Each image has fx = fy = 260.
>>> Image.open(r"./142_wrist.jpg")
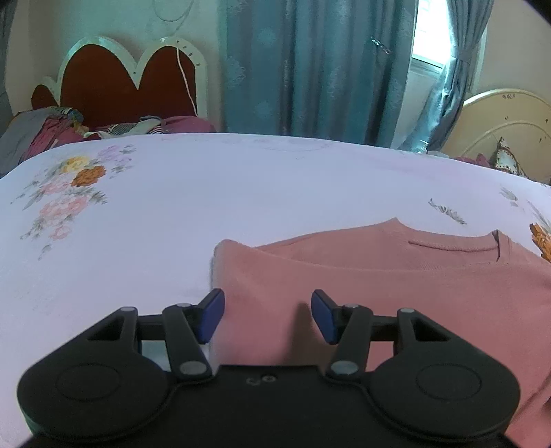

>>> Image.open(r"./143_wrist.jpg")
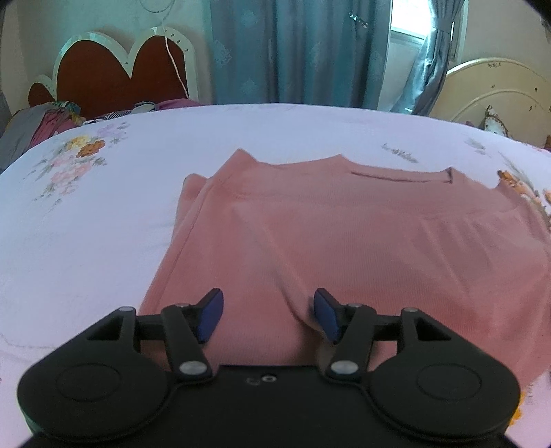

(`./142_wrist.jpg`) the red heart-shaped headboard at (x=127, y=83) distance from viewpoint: 1.037 meters.
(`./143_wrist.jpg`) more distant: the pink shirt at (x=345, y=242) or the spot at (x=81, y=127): The spot at (x=81, y=127).
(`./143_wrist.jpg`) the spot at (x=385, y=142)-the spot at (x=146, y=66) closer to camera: The spot at (x=385, y=142).
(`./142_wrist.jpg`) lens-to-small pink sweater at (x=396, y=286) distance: 0.187 meters.
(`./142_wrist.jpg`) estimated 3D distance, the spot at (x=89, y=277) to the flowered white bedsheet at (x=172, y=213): 0.107 meters.
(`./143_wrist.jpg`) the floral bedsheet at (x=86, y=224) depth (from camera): 0.229 meters.
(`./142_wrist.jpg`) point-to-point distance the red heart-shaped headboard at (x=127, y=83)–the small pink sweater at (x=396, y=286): 1.463 meters.
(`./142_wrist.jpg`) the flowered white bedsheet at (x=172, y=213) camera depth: 0.253 meters.
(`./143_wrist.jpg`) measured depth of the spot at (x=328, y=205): 0.229 meters.
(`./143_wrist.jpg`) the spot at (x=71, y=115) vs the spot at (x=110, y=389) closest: The spot at (x=110, y=389).
